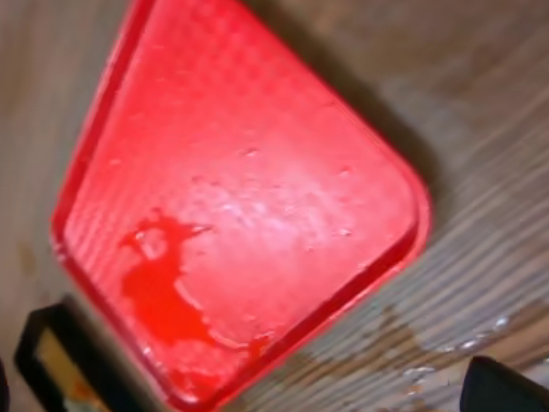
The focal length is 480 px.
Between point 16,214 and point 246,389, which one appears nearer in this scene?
point 246,389

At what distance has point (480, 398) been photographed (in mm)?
92

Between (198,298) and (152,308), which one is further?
(152,308)

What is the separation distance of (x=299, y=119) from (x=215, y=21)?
0.336 ft

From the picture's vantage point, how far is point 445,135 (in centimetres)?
30.3

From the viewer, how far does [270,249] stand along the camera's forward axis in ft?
1.321

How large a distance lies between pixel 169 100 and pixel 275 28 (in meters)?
0.124

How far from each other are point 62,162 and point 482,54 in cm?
45.4

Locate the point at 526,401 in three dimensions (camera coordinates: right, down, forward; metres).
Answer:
(0.040, 0.031, 0.079)

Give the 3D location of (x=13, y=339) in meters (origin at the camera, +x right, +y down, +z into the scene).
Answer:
(-0.448, 0.229, 0.780)

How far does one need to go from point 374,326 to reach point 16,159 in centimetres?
49.6

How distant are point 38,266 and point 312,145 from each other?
19.19 inches

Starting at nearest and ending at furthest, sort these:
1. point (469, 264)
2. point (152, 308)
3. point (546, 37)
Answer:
point (546, 37), point (469, 264), point (152, 308)

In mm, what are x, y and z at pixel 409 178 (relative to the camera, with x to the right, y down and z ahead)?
(87, -18, 318)

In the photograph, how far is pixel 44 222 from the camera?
1.977ft

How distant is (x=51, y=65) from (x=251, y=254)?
307mm

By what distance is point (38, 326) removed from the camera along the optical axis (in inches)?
25.48

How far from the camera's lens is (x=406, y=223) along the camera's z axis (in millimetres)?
331

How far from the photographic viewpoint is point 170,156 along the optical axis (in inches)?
17.11

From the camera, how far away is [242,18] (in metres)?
0.349

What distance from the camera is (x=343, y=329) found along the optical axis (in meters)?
0.391

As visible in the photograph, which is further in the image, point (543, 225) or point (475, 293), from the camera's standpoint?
point (475, 293)

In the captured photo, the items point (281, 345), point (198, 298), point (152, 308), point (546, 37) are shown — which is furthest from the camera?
point (152, 308)
